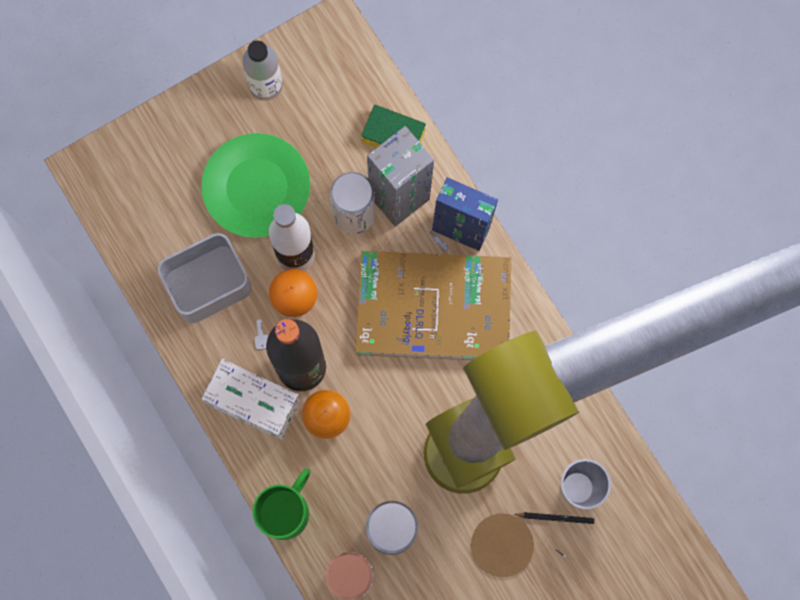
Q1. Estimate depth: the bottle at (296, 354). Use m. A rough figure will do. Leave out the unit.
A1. 1.8

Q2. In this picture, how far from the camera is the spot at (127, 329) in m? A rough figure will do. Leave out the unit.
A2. 2.7

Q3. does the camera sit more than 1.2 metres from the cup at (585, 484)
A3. yes

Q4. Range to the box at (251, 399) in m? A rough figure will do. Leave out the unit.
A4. 1.9

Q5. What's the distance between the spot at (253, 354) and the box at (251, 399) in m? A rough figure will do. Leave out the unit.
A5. 0.1

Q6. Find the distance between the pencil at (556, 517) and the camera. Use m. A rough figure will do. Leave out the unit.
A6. 1.9

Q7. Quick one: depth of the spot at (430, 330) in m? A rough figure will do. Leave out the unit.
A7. 2.0

